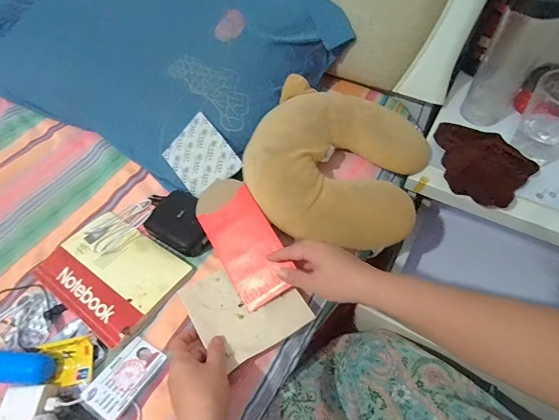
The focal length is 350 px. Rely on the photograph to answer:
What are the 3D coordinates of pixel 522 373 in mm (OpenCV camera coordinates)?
(225, 151, 322)

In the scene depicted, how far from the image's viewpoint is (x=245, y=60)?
58.8 centimetres

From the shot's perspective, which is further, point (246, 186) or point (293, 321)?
point (246, 186)

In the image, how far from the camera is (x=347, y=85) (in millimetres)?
697

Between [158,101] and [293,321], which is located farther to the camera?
[158,101]

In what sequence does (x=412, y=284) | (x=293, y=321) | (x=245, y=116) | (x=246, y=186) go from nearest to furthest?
(x=412, y=284) < (x=293, y=321) < (x=246, y=186) < (x=245, y=116)

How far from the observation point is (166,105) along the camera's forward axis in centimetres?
60.1

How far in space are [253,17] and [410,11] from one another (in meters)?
0.266

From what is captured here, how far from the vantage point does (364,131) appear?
58.7cm

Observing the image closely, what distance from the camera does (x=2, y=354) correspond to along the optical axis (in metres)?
0.425

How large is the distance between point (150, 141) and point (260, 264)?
305 millimetres

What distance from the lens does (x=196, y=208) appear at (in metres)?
0.521

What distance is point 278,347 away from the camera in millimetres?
454

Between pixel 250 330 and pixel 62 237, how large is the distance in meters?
0.338

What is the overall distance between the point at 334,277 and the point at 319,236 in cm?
10.0

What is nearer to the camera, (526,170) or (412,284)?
(412,284)

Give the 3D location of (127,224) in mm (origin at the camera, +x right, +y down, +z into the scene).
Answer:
(-241, 23, 552)

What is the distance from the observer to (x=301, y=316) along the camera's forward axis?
1.514 feet

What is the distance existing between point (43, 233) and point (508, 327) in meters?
0.650

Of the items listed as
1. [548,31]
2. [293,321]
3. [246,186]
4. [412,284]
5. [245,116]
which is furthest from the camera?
[548,31]

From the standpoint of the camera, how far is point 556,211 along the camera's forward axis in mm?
515

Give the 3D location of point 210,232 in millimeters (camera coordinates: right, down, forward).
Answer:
(-100, 33, 508)

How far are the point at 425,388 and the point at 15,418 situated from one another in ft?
1.587
